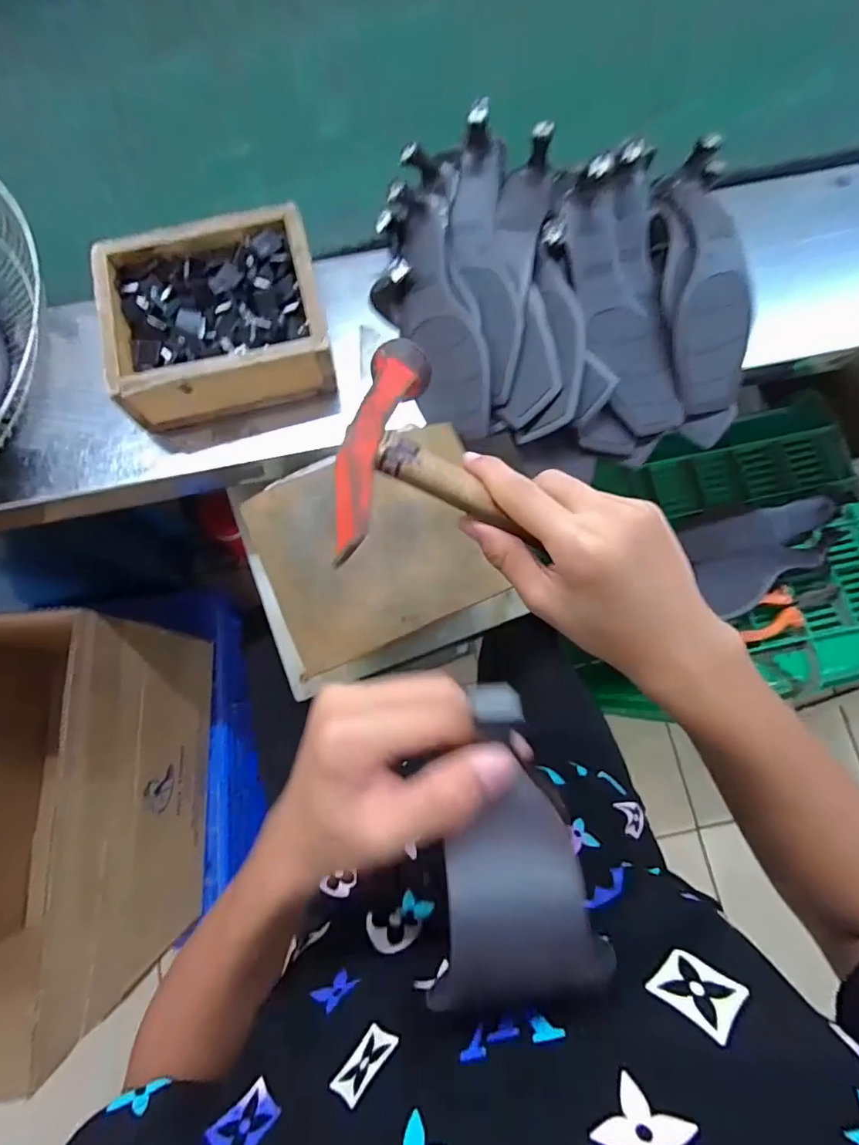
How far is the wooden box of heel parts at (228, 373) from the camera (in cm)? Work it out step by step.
Endpoints: (102, 347), (320, 299)
Physical size ≈ 19.5 cm
Apparent size = √((320 − 102)² + (347 − 299)²) = 223 px
Focal length ≈ 500 px
Depth = focal length × physical size ÷ apparent size = 500 × 19.5 ÷ 223 = 43.7 cm
